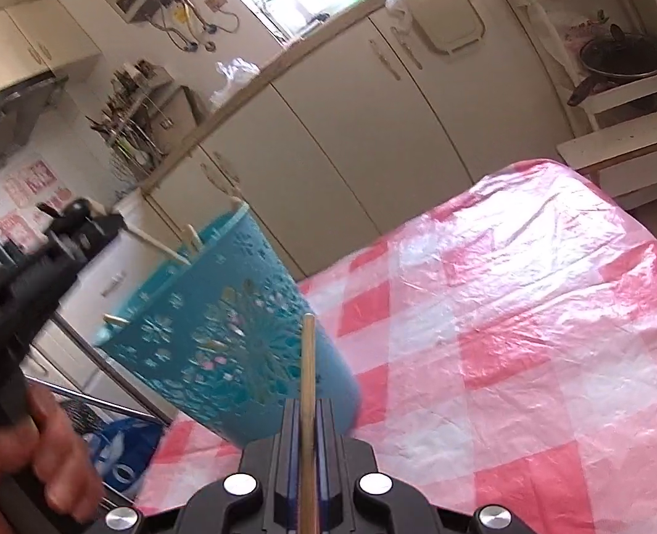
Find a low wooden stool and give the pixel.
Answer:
(639, 146)

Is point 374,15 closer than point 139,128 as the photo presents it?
Yes

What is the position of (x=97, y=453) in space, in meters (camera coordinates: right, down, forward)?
(-0.532, 0.413, 0.677)

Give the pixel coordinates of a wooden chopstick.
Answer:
(306, 497)

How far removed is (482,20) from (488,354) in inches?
35.97

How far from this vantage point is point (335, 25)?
37.26 inches

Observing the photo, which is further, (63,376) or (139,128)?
(139,128)

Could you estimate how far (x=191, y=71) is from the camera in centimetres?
164.5

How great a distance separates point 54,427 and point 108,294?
4.060ft

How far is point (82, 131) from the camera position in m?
1.76

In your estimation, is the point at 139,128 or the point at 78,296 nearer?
the point at 78,296

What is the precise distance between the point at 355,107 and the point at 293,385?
1034 millimetres

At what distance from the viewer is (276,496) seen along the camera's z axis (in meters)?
0.07

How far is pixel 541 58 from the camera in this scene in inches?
32.18

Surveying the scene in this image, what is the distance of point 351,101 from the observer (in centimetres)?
107.6

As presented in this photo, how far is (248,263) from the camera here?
7.88 inches

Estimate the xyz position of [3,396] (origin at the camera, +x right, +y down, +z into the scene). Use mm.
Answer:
(-152, 54, 121)

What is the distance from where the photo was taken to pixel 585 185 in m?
0.28

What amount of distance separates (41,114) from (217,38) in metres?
1.09

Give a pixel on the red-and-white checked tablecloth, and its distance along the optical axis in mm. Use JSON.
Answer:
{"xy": [582, 336], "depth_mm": 187}

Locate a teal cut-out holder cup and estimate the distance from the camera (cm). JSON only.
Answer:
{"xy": [238, 354], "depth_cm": 19.7}
